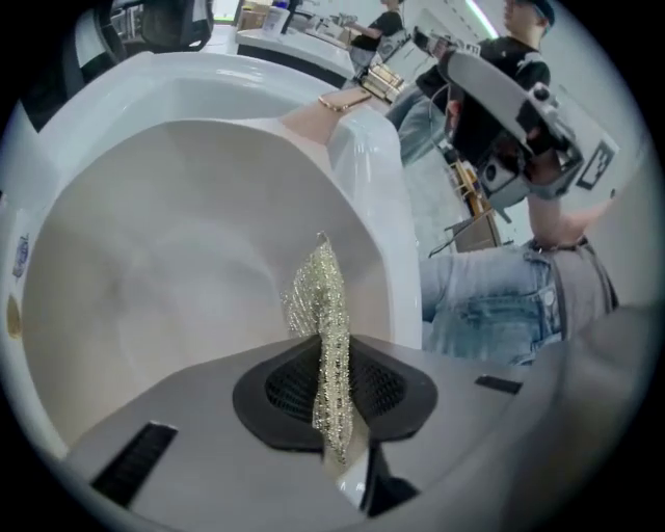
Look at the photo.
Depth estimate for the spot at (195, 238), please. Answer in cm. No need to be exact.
13 cm.
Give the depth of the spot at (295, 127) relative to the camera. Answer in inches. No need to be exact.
4 in.
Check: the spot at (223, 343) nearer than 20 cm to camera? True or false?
True.
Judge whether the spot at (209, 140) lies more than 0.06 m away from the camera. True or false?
True.
